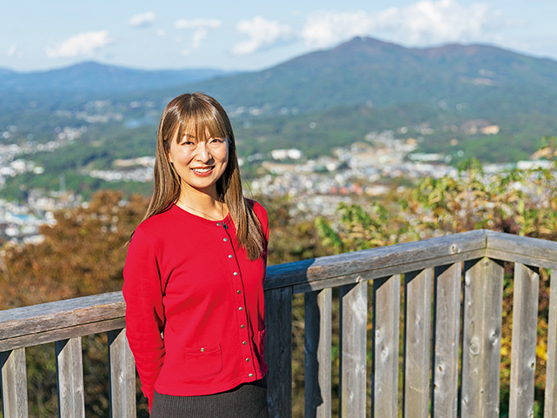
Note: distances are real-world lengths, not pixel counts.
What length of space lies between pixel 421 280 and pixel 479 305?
31 centimetres

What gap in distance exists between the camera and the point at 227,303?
1.54 metres

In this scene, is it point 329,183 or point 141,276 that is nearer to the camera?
point 141,276

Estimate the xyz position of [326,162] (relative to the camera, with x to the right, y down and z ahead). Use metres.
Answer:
(2.80, -2.69, 35.21)

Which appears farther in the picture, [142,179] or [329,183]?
[142,179]

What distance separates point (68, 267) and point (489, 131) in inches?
1376

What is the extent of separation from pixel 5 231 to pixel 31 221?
248 centimetres

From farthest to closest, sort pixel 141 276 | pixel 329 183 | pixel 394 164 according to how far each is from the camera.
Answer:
1. pixel 394 164
2. pixel 329 183
3. pixel 141 276

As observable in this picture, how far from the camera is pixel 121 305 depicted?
5.11 feet

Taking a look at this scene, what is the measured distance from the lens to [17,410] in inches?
57.3

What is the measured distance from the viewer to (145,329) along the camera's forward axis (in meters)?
1.49

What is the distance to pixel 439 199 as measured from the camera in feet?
13.1

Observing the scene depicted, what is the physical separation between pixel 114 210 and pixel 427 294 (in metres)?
7.91

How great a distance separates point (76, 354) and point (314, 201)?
1022cm

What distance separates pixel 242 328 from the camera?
5.10 ft

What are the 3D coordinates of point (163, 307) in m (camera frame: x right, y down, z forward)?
(-0.29, 0.25, 1.51)

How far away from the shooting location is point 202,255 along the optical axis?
1528 mm

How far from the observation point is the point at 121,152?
4266 cm

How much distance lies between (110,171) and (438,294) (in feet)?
119

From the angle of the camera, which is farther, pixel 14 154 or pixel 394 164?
pixel 14 154

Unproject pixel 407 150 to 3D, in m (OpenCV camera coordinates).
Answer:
(8.37, -3.79, 39.08)

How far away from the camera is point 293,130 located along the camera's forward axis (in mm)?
50184

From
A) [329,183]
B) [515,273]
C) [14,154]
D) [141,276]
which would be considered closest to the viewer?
[141,276]
